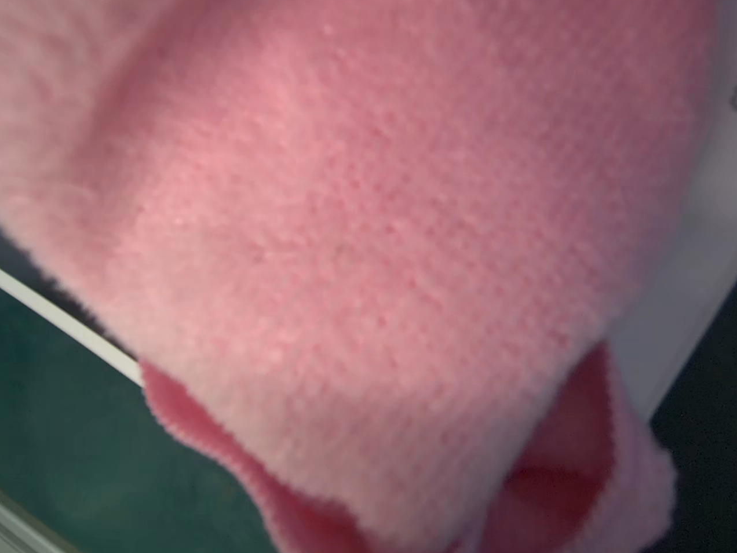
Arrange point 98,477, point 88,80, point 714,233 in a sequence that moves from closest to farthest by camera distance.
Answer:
point 88,80 → point 714,233 → point 98,477

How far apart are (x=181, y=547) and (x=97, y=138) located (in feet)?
0.542

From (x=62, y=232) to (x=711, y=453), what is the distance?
12.2 centimetres

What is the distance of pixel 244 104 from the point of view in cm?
4.6

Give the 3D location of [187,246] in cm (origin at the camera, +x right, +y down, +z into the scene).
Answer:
(-2.3, -0.4, 4.9)

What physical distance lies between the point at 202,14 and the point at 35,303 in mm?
158

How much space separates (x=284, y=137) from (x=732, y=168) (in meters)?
0.079

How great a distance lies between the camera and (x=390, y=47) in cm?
4.6

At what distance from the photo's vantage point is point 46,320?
0.508ft

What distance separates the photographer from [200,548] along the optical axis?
15.4cm

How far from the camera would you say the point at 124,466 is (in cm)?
16.0

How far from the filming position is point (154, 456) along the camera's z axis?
0.152 m

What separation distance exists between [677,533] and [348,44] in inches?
4.54

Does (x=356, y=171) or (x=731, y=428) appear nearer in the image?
(x=356, y=171)

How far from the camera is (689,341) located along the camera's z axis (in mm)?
79

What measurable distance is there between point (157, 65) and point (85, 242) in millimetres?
22

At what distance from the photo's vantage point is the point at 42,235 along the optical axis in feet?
0.159

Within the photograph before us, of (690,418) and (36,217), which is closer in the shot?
(36,217)

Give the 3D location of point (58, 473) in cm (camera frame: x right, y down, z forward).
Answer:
(-13.9, 8.2, 18.1)

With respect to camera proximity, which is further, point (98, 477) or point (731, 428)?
point (98, 477)

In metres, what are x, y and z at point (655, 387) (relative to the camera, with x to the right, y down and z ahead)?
(0.061, 0.022, 0.082)

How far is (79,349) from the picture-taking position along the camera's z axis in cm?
15.2

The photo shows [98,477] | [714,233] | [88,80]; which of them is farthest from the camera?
[98,477]
